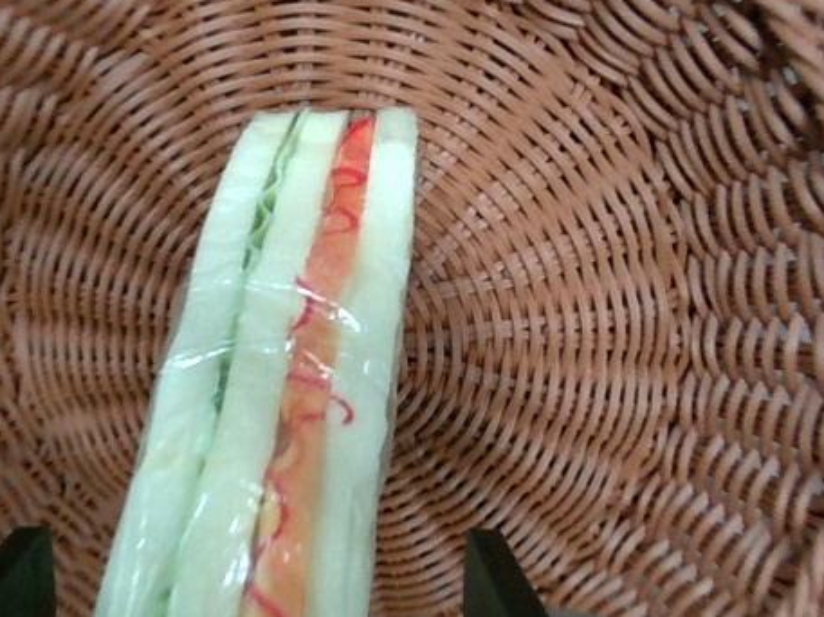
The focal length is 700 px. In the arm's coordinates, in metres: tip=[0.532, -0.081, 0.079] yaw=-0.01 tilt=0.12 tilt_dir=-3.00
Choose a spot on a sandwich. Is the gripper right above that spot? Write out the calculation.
Sandwich: at (285, 450)
Going straight down, the gripper lands at: (264, 538)
Gap right in the image: about 0.009 m
Gap up in the image: about 0.031 m
Image right, in the arm's axes = (cos(yaw), sin(yaw)) = (cos(-0.01), sin(-0.01)) = (1.000, -0.010)
Image up, in the arm's axes = (-sin(yaw), cos(yaw)) = (0.010, 1.000)
Move = gap right * image right + gap up * image up = 0.009 * (1.000, -0.010) + 0.031 * (0.010, 1.000) = (0.009, 0.031) m
New position = tip + move = (0.532, -0.081) + (0.009, 0.031) = (0.541, -0.050) m
Length of the move = sqrt(0.009^2 + 0.031^2) = 0.032 m
Lined up (within 0.02 m)? 0.032 >= 0.02, so no
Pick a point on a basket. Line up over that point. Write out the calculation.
Basket: at (637, 233)
Going straight down, the gripper lands at: (264, 538)
Gap right in the image: about 0.099 m
Gap up in the image: about 0.067 m
Image right, in the arm's axes = (cos(yaw), sin(yaw)) = (cos(-0.01), sin(-0.01)) = (1.000, -0.010)
Image up, in the arm's axes = (-sin(yaw), cos(yaw)) = (0.010, 1.000)
Move = gap right * image right + gap up * image up = 0.099 * (1.000, -0.010) + 0.067 * (0.010, 1.000) = (0.100, 0.066) m
New position = tip + move = (0.532, -0.081) + (0.100, 0.066) = (0.632, -0.015) m
Length of the move = sqrt(0.100^2 + 0.066^2) = 0.120 m
Lined up already (within 0.02 m)? 0.120 >= 0.02, so no
